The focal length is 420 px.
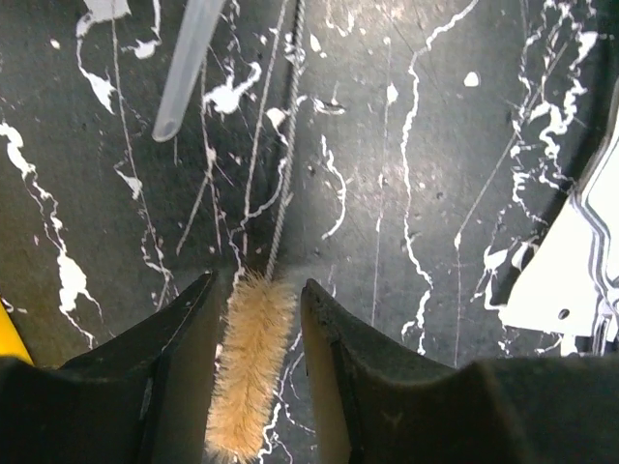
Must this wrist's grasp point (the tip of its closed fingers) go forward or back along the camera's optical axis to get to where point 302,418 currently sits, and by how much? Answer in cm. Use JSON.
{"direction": "forward", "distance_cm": 6.2}

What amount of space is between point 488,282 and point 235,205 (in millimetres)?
111

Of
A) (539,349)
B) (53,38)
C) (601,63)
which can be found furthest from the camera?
(539,349)

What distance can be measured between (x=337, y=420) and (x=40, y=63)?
5.43 inches

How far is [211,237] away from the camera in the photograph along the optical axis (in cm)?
16.0

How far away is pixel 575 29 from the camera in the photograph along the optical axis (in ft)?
0.470

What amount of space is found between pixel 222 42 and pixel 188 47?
1.2 centimetres

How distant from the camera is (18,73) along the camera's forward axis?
0.127 metres

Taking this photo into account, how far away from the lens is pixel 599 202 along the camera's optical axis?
168 mm

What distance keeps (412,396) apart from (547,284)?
16.4cm

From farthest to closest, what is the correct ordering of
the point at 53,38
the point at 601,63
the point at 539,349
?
the point at 539,349 → the point at 601,63 → the point at 53,38

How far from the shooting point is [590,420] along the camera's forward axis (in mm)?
33

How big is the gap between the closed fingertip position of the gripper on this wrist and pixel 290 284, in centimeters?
2.8

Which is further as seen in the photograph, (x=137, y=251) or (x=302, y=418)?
(x=302, y=418)

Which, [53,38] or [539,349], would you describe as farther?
[539,349]

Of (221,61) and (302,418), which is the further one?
(302,418)

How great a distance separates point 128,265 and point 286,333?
0.072m

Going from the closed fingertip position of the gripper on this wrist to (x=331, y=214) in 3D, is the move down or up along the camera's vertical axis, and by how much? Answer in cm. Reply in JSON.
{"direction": "up", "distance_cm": 2.6}

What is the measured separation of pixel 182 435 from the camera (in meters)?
0.084

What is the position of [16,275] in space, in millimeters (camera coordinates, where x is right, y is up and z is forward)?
(-120, -18, 158)

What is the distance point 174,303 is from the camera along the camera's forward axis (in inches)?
4.40

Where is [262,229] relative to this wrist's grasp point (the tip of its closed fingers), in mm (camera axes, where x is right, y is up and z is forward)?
(0, 20, 13)

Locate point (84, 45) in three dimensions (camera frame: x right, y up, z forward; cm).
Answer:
(-7.2, 6.0, 12.6)

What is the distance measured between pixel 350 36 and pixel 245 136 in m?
0.047

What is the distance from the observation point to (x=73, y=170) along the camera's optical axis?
143 millimetres

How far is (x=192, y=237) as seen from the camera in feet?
0.524

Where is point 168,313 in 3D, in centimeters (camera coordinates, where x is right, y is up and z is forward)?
(-3.6, -2.1, 10.3)
